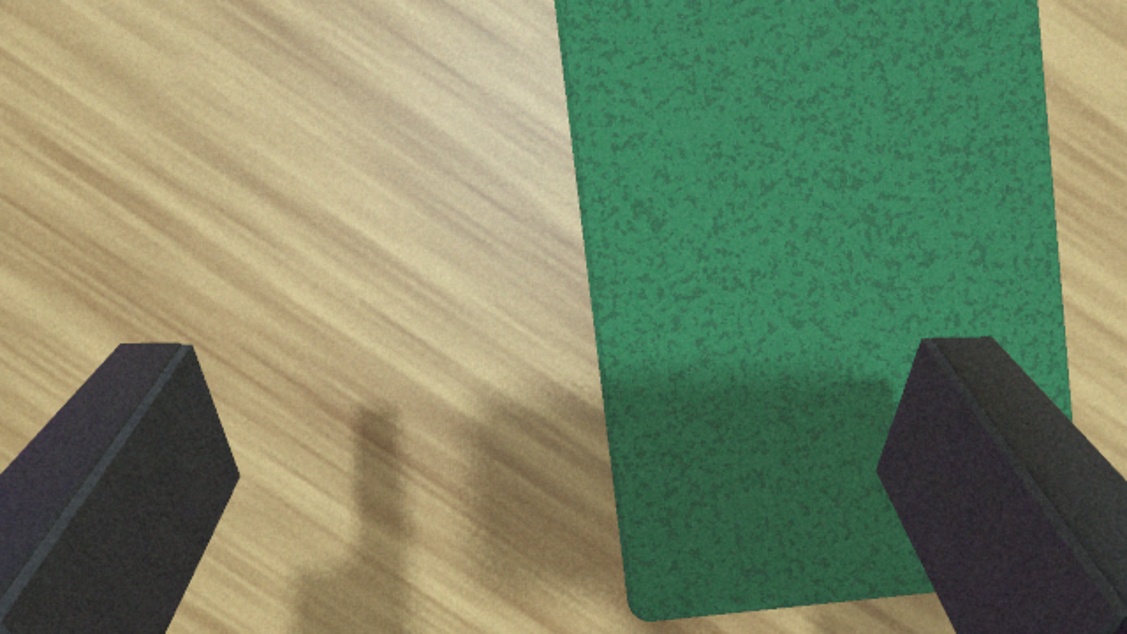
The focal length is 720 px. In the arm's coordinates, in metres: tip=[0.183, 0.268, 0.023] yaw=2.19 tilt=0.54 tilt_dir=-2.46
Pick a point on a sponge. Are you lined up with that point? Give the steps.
Sponge: at (796, 268)
Where the gripper would land: (571, 350)
Error right in the picture ~ 0.036 m
Error up in the picture ~ 0.016 m
Picture right, in the arm's axes = (cos(yaw), sin(yaw)) = (cos(2.19), sin(2.19)) = (-0.580, 0.814)
Picture up, in the arm's axes = (-sin(yaw), cos(yaw)) = (-0.814, -0.580)
Move = error right * picture right + error up * picture up = 0.036 * (-0.580, 0.814) + 0.016 * (-0.814, -0.580) = (-0.034, 0.020) m
New position = tip + move = (0.183, 0.268) + (-0.034, 0.020) = (0.149, 0.288) m
Distance to move = sqrt((-0.034)**2 + 0.020**2) = 0.039 m
Lined up (within 0.02 m)? 0.039 >= 0.02, so no
